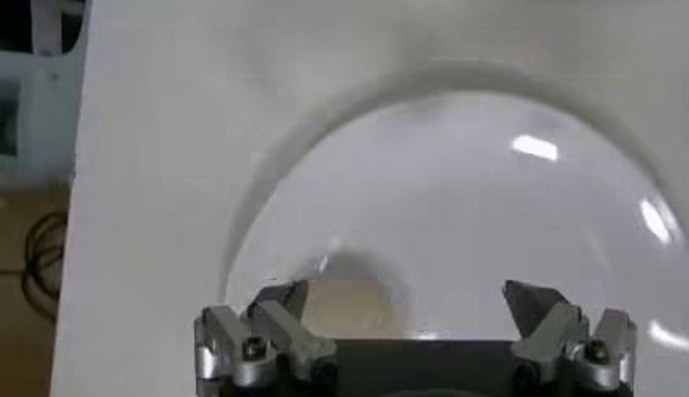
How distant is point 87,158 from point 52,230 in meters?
0.752

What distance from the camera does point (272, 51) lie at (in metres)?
0.361

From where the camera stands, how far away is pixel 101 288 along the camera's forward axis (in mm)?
358

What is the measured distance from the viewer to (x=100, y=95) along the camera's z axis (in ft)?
1.182

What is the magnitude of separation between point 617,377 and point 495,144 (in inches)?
8.54

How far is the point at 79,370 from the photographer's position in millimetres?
356

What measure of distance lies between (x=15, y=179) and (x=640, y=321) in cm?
92.7

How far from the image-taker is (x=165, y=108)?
0.360 meters

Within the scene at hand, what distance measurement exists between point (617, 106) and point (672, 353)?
0.177 meters

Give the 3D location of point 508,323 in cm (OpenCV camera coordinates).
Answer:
(11.3, 8.6, 35.5)

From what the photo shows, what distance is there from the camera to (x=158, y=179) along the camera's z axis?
1.179ft

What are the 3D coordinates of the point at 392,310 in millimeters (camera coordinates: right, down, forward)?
(33, 75, 353)

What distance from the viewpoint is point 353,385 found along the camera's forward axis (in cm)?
14.9

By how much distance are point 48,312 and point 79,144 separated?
79.2cm

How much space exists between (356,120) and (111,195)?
172 millimetres

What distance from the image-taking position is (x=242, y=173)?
0.360 metres

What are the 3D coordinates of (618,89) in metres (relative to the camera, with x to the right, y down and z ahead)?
(0.200, -0.079, 0.359)

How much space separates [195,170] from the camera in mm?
360
